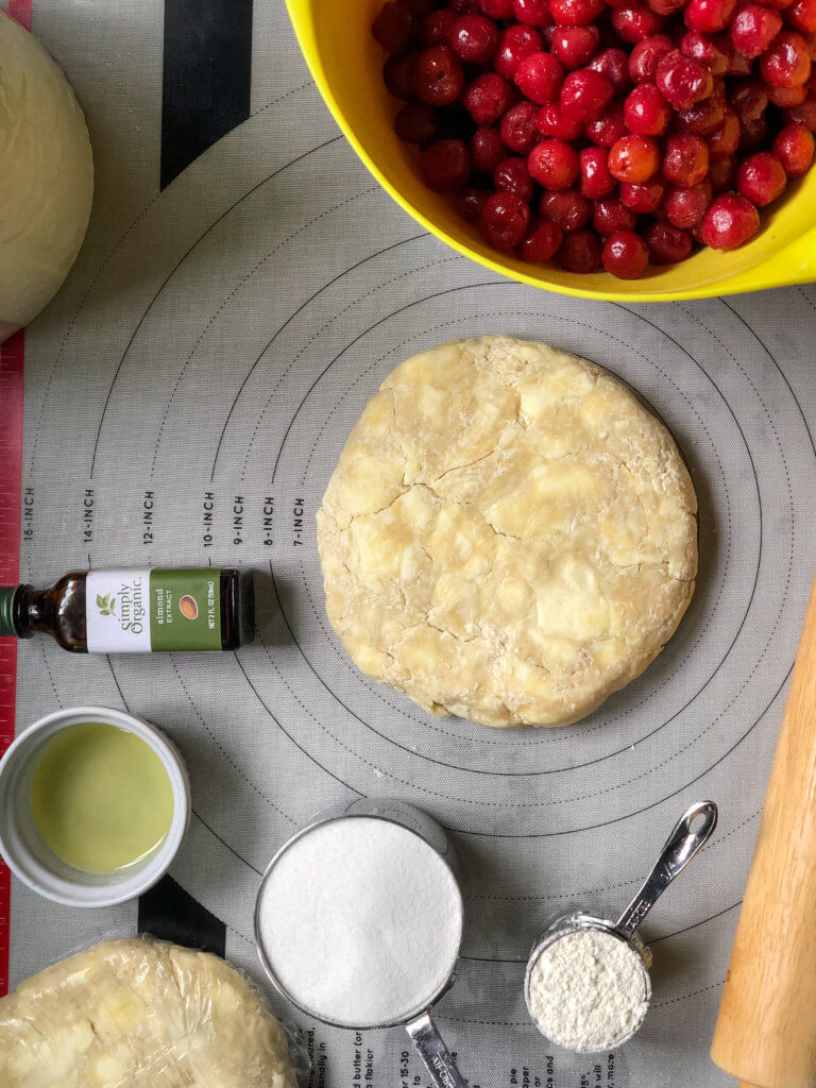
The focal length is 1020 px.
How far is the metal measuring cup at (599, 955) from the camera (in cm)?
39.2
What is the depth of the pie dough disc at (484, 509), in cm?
39.6
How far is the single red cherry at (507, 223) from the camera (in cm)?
35.5
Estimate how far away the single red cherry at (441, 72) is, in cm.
34.7
